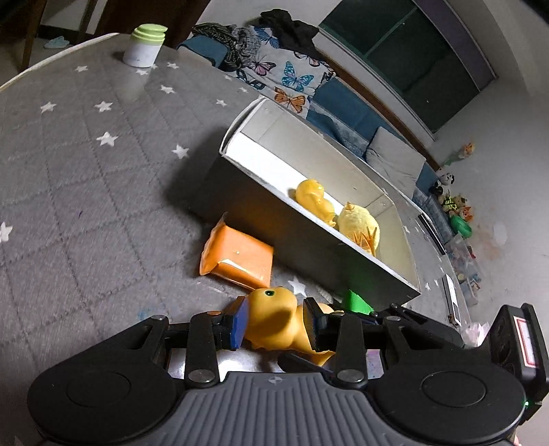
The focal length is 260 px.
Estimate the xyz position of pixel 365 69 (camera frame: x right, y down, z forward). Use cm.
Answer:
(81.9, -158.2, 185.5)

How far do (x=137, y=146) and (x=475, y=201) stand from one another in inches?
103.17

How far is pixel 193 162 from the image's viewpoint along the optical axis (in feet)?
0.841

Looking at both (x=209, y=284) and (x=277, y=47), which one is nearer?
(x=209, y=284)

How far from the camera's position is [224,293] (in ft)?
0.644

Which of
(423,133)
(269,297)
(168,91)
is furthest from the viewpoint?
(423,133)

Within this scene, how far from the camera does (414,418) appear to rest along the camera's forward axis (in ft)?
0.131

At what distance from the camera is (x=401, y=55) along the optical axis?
1.823m

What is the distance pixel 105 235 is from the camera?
6.24 inches

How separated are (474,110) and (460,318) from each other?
2850 mm

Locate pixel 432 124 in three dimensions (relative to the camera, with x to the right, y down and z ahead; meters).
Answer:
(1.846, -1.383, 2.384)

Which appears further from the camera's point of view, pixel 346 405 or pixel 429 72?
pixel 429 72

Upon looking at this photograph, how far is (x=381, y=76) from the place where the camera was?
6.568 ft

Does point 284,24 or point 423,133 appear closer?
point 284,24

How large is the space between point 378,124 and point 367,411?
2129mm

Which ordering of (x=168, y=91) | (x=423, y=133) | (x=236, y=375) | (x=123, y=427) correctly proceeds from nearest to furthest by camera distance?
(x=123, y=427)
(x=236, y=375)
(x=168, y=91)
(x=423, y=133)

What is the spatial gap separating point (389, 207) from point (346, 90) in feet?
5.293

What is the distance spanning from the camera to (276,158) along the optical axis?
357 mm

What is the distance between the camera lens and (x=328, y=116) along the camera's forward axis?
1683 mm

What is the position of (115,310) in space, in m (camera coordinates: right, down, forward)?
(-0.105, 0.046, 0.138)

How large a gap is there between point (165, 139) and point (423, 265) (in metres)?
0.557

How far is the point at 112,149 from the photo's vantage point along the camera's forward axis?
198mm

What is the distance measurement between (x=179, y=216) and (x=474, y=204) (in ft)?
8.439
